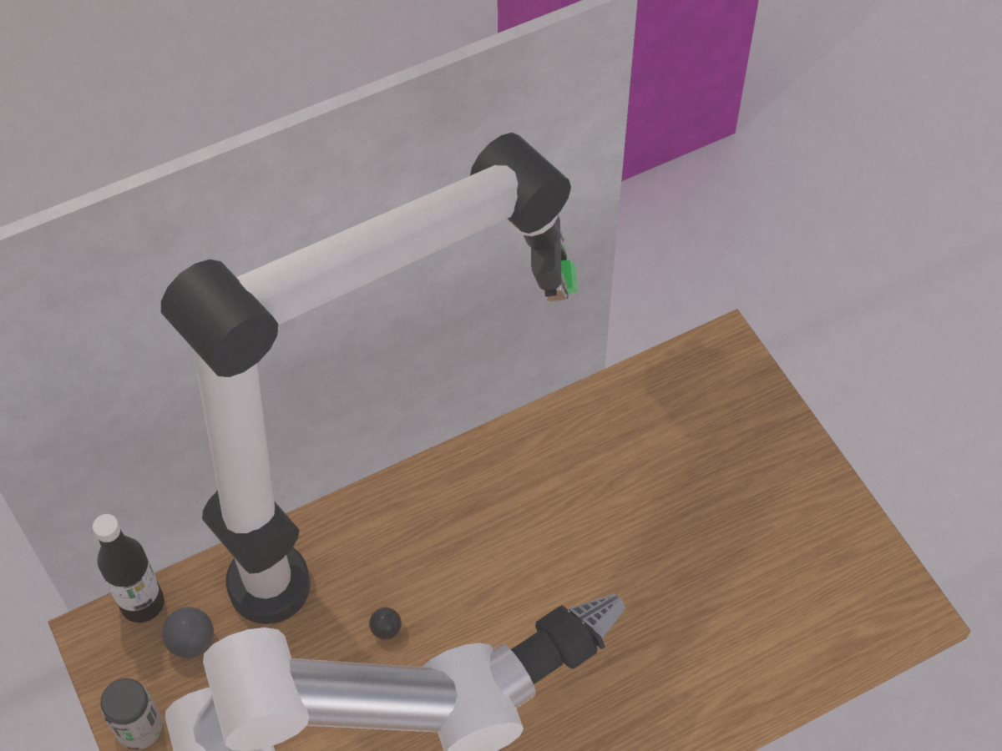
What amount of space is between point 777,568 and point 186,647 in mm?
793

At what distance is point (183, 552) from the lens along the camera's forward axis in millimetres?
2951

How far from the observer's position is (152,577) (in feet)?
6.937

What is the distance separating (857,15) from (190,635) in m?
2.582

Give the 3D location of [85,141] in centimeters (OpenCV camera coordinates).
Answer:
(-96.8, -54.6, 379.0)

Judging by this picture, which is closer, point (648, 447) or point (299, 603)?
point (299, 603)

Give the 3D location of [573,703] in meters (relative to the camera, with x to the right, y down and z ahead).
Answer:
(0.094, 0.424, 2.107)

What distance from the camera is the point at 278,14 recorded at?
3.999 m

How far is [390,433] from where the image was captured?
9.756ft

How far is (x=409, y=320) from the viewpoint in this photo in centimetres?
270.7

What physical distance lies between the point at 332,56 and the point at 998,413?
175.7cm

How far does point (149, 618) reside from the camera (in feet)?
7.114

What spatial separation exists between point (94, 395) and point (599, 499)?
784mm

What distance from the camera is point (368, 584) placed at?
7.208ft

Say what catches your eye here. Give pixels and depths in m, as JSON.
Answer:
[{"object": "ball", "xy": [385, 623], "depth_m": 2.123}, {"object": "bottle", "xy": [127, 572], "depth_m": 2.049}]

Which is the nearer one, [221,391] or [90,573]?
[221,391]

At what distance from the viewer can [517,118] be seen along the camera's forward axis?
95.05 inches
